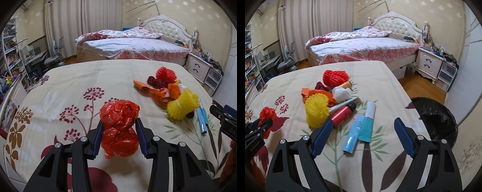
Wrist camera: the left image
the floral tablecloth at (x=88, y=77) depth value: 11.9 in
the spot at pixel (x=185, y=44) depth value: 54.5 in
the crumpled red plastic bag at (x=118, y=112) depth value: 4.3 in
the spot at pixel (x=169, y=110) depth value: 6.9 in
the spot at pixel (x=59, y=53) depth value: 60.2 in
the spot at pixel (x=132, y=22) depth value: 91.4 in
